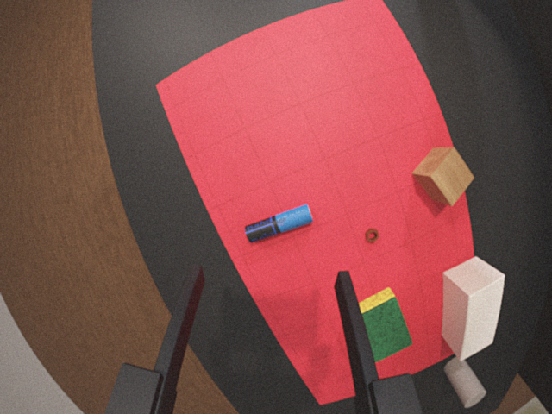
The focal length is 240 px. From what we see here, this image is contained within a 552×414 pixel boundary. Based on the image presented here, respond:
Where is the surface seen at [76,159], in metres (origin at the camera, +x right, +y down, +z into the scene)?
(-1.223, -0.293, 1.097)

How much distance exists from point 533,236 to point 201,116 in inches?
19.34

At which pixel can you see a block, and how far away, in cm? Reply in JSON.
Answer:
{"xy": [471, 306], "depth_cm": 17.9}

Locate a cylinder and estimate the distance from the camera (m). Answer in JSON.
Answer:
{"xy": [464, 382], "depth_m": 0.211}

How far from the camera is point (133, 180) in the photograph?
0.810ft

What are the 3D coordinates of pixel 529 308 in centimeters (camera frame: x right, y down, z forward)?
(46.8, 18.8, 23.6)

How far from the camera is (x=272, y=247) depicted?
247 mm

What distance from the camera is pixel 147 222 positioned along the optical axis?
10.05 inches

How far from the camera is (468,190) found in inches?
8.49

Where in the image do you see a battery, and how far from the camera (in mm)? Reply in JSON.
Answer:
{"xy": [279, 223], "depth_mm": 223}

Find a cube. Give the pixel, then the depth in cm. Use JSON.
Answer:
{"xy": [443, 175], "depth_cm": 18.0}

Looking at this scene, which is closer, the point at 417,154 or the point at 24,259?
the point at 417,154

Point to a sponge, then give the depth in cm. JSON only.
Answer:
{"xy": [385, 324], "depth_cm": 22.7}

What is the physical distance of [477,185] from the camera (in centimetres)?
21.3

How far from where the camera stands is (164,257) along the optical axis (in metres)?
0.262

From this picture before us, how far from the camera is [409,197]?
0.225 m

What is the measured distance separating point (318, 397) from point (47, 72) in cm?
231.3

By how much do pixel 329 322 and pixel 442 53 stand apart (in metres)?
0.344

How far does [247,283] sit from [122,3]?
0.418 meters

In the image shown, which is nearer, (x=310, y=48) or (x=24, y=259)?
(x=310, y=48)

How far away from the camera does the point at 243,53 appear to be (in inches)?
8.26

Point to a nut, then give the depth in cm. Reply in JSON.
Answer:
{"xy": [374, 237], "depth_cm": 23.2}

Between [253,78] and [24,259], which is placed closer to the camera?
[253,78]
